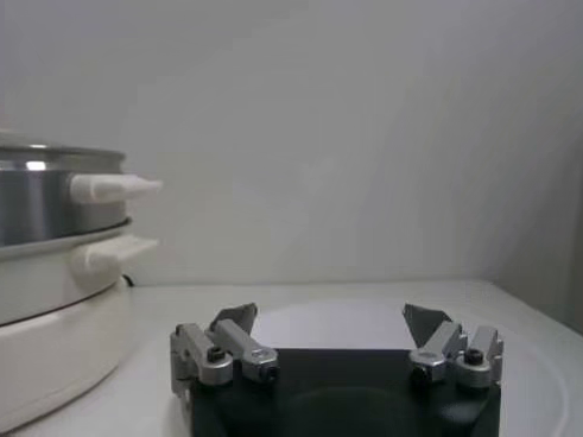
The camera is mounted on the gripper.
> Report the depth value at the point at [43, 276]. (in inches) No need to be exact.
12 inches
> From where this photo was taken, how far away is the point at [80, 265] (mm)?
333 millimetres
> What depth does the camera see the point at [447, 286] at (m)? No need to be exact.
0.66 metres
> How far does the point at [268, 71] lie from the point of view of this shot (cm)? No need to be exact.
65 centimetres
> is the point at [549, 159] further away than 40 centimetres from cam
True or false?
true
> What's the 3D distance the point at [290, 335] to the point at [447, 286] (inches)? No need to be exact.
14 inches
